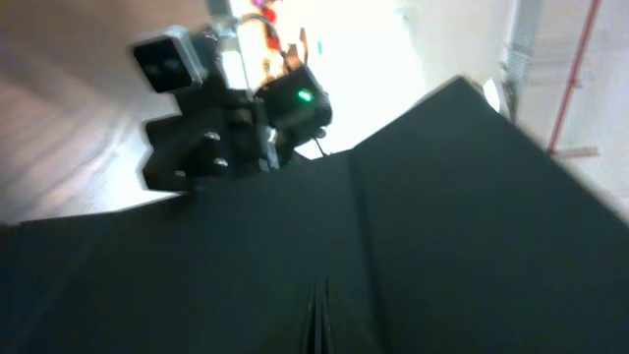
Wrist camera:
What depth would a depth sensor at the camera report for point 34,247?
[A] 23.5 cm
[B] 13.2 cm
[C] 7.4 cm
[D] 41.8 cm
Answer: [A] 23.5 cm
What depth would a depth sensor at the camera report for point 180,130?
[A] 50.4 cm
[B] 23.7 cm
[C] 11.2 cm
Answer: [B] 23.7 cm
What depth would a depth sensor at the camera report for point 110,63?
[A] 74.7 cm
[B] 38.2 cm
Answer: [B] 38.2 cm
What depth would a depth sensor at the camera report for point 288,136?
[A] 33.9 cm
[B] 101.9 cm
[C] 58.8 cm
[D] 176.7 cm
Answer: [A] 33.9 cm
